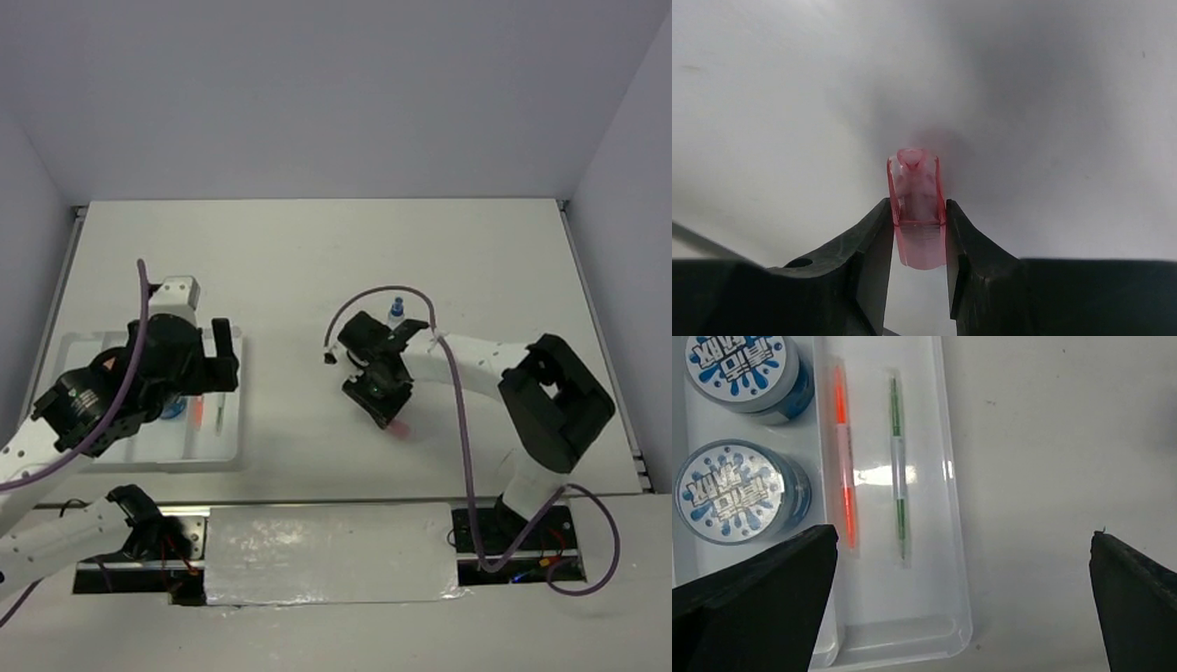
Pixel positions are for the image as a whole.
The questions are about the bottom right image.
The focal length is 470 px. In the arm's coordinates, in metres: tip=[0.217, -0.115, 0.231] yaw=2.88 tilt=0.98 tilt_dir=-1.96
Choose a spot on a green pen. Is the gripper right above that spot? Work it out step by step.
Green pen: at (898, 463)
Going straight down, the gripper lands at: (920, 531)
Error right in the image ≈ -0.018 m
Error up in the image ≈ 0.051 m
Image right, in the arm's axes = (cos(yaw), sin(yaw)) = (cos(2.88), sin(2.88)) = (-0.966, 0.259)
Image up, in the arm's axes = (-sin(yaw), cos(yaw)) = (-0.259, -0.966)
Move = error right × image right + error up × image up = -0.018 × (-0.966, 0.259) + 0.051 × (-0.259, -0.966) = (0.004, -0.054) m
Target = tip + move = (0.217, -0.115) + (0.004, -0.054) = (0.221, -0.169) m
Distance to move = √(0.004² + (-0.054)²) = 0.054 m
Lined up (within 0.02 m)? 0.054 ≥ 0.02, so no
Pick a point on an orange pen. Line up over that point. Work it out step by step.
Orange pen: at (844, 470)
Going straight down, the gripper lands at: (920, 531)
Error right in the image ≈ -0.058 m
Error up in the image ≈ 0.046 m
Image right, in the arm's axes = (cos(yaw), sin(yaw)) = (cos(2.88), sin(2.88)) = (-0.966, 0.259)
Image up, in the arm's axes = (-sin(yaw), cos(yaw)) = (-0.259, -0.966)
Move = error right × image right + error up × image up = -0.058 × (-0.966, 0.259) + 0.046 × (-0.259, -0.966) = (0.044, -0.059) m
Target = tip + move = (0.217, -0.115) + (0.044, -0.059) = (0.261, -0.174) m
Distance to move = √(0.044² + (-0.059)²) = 0.074 m
Lined up before the move (within 0.02 m)? 0.074 ≥ 0.02, so no
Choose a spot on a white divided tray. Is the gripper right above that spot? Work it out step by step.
White divided tray: at (945, 435)
Going straight down, the gripper lands at: (920, 531)
Error right in the image ≈ 0.017 m
Error up in the image ≈ 0.073 m
Image right, in the arm's axes = (cos(yaw), sin(yaw)) = (cos(2.88), sin(2.88)) = (-0.966, 0.259)
Image up, in the arm's axes = (-sin(yaw), cos(yaw)) = (-0.259, -0.966)
Move = error right × image right + error up × image up = 0.017 × (-0.966, 0.259) + 0.073 × (-0.259, -0.966) = (-0.035, -0.066) m
Target = tip + move = (0.217, -0.115) + (-0.035, -0.066) = (0.182, -0.181) m
Distance to move = √((-0.035)² + (-0.066)²) = 0.075 m
Lined up (within 0.02 m)? 0.075 ≥ 0.02, so no
